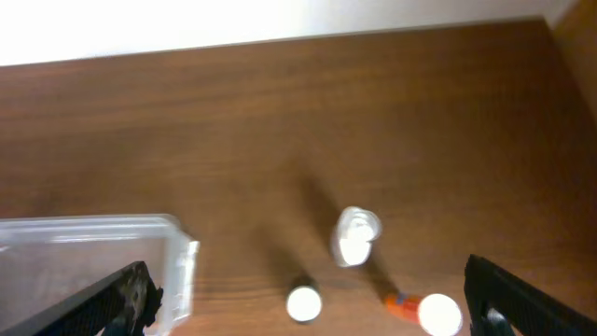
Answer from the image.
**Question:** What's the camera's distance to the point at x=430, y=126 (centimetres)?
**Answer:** about 47.3 centimetres

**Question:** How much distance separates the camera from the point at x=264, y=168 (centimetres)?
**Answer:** about 45.4 centimetres

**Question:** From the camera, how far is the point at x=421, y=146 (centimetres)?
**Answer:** about 46.1 centimetres

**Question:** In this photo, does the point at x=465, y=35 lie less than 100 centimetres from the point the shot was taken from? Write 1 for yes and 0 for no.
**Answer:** 1

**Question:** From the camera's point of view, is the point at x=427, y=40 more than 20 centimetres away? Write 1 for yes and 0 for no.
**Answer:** 1

